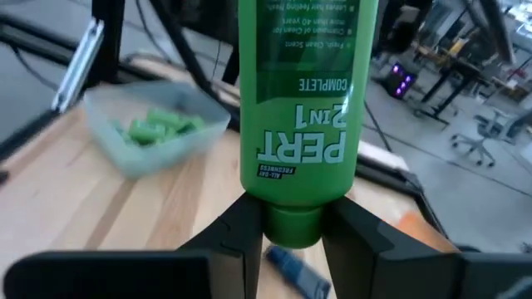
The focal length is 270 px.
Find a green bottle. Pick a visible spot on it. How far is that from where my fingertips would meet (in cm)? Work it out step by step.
Where the fingertips would meet: at (292, 197), depth ~ 10.9 cm
Green bottle: at (307, 37), depth ~ 6.5 cm
Forward = object depth - fingertip depth = 6.5 - 10.9 = -4.4 cm
Right of the fingertips ~ 0.0 cm
Down from the fingertips ~ -4.6 cm
Straight-line distance = sqrt(forward**2 + right**2 + down**2) = sqrt((-4.4)**2 + 0.0**2 + (-4.6)**2) = 6.4 cm
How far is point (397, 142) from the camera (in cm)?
345.2
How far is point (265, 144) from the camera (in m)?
0.08
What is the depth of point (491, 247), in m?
2.45
